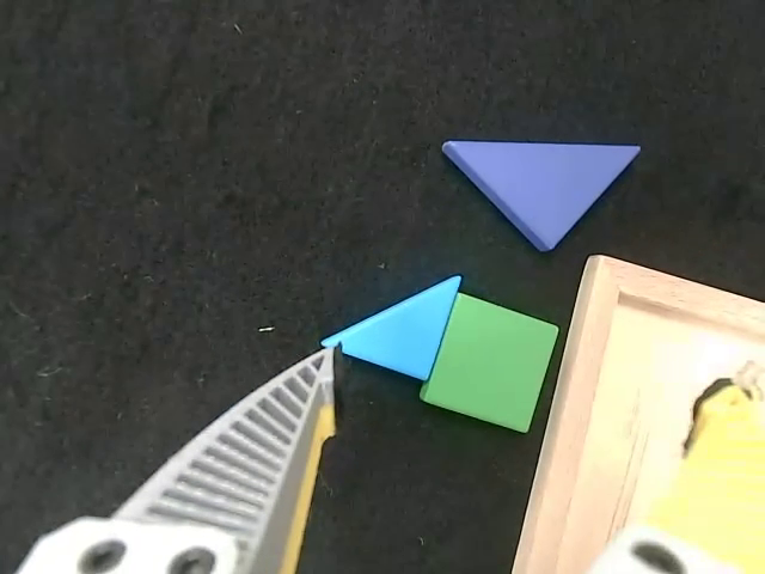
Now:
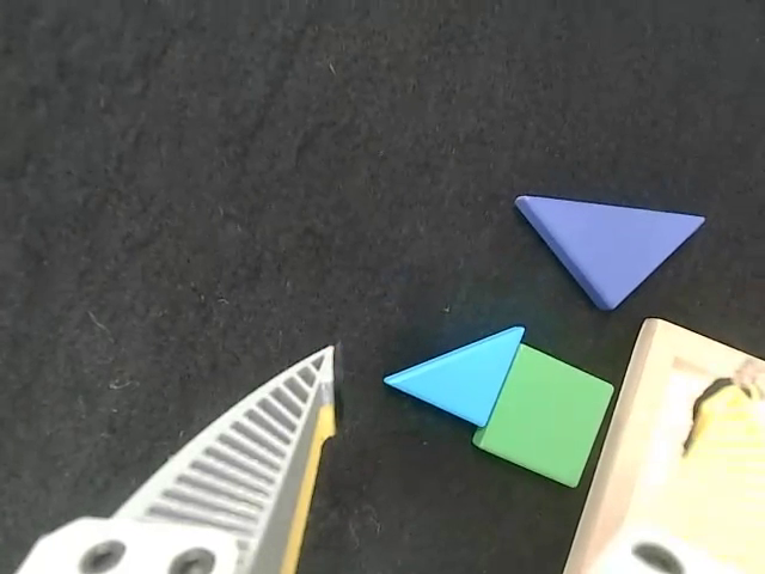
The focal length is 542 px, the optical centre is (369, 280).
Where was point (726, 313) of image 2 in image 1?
[673, 244]
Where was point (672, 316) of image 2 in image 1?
[616, 251]
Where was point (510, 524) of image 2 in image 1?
[466, 475]
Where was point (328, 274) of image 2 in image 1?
[254, 241]
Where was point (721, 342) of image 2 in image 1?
[669, 273]
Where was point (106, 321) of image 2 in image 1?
[29, 309]
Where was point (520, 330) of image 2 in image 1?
[457, 280]
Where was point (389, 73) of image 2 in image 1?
[298, 26]
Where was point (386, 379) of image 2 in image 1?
[323, 342]
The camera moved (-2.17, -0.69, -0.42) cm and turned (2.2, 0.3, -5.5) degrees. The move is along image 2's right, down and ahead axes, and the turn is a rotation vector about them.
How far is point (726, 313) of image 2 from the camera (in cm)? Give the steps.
In image 1: (673, 244)
Lens distortion: small
Without the rotation = (673, 244) rotated by (-2.2, -0.3, 5.5) degrees = (670, 294)
Disparity in x = 670 - 726 = -56 px
Pixels from centre = 670 - 369 = 301 px
Depth = (focal length · move right - pixels from centre · move ahead) / disparity = (542 · (-2.17) - 301 · (-0.42)) / (-56) = (-1176.14 - (-126.42)) / (-56) = -1049.72 / (-56) = 18.7 cm
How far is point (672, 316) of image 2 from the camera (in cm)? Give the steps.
In image 1: (616, 251)
Lens distortion: small
Without the rotation = (616, 251) rotated by (-2.2, -0.3, 5.5) degrees = (613, 295)
Disparity in x = 613 - 672 = -59 px
Pixels from centre = 613 - 369 = 244 px
Depth = (focal length · move right - pixels from centre · move ahead) / disparity = (542 · (-2.17) - 244 · (-0.42)) / (-59) = (-1176.14 - (-102.48)) / (-59) = -1073.66 / (-59) = 18.2 cm
